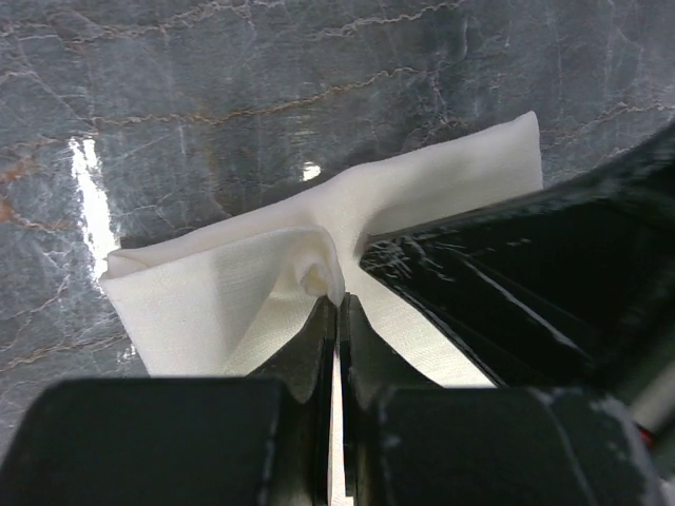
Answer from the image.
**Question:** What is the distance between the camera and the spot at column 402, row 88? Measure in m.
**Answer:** 0.148

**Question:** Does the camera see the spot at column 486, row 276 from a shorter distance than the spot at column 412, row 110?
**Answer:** yes

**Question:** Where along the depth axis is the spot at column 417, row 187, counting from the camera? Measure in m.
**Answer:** 0.156

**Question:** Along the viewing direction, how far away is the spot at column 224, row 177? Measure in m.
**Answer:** 0.141

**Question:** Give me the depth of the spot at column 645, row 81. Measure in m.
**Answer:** 0.176

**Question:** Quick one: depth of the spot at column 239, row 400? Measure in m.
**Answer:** 0.033

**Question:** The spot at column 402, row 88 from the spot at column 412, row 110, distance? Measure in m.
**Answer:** 0.009

